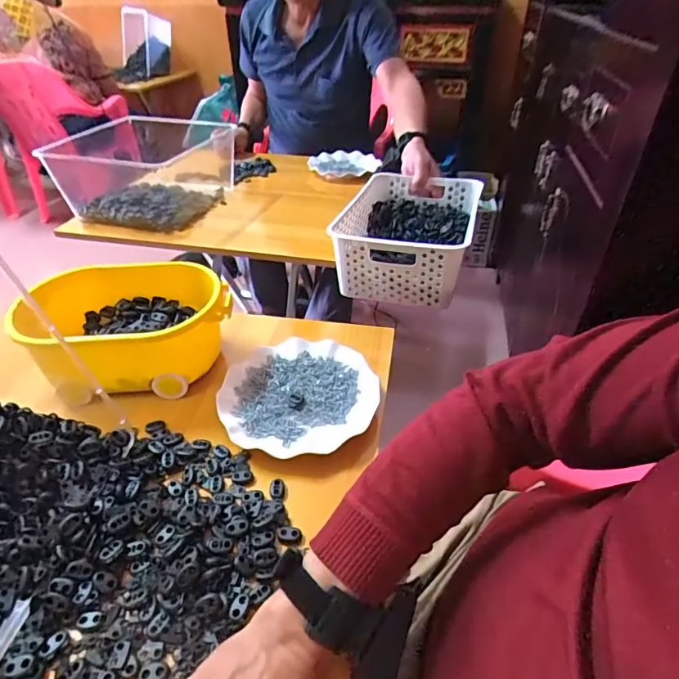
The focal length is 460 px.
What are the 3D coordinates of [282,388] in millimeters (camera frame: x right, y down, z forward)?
(-69, 60, 555)

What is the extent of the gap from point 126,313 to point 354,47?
1.00 meters

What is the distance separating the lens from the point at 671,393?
281mm

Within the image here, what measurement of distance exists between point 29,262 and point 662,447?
2405 mm

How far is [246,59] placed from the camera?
1.32 metres

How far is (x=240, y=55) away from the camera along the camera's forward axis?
131.3 centimetres

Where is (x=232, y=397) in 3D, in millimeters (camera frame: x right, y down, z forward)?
(-127, 69, 548)

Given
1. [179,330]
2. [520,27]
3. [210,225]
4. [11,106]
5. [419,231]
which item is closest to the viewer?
[179,330]

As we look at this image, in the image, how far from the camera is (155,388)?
0.55 m

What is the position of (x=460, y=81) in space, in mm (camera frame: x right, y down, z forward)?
(445, -952, 1696)

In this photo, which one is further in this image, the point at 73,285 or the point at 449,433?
the point at 73,285

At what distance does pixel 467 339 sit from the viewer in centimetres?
148.8

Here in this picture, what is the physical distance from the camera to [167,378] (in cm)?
54.2

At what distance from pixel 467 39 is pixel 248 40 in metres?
0.80

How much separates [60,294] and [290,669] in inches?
20.95

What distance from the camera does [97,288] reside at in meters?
0.62

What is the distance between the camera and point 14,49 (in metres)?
1.79

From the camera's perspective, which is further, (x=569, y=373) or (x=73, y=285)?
(x=73, y=285)

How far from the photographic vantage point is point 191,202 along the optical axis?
1.03m

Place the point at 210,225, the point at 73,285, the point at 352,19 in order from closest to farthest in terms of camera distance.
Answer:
1. the point at 73,285
2. the point at 210,225
3. the point at 352,19

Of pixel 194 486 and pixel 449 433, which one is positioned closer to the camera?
pixel 449 433

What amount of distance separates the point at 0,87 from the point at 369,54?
1539 millimetres

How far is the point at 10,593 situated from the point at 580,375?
46.9cm
